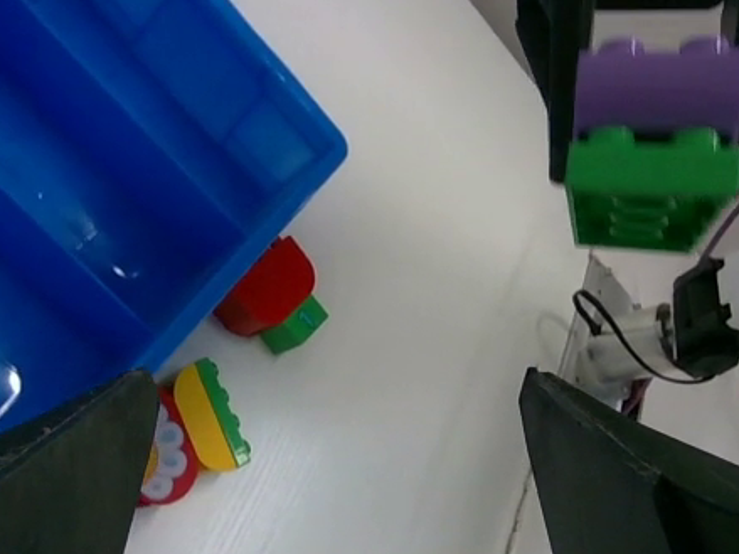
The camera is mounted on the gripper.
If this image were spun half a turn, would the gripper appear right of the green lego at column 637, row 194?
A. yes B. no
A. yes
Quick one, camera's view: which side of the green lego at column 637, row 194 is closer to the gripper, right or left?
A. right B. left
B. left
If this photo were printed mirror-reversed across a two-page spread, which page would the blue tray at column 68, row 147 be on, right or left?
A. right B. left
A. right
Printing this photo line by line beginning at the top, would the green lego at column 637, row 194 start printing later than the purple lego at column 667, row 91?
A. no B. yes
B. yes
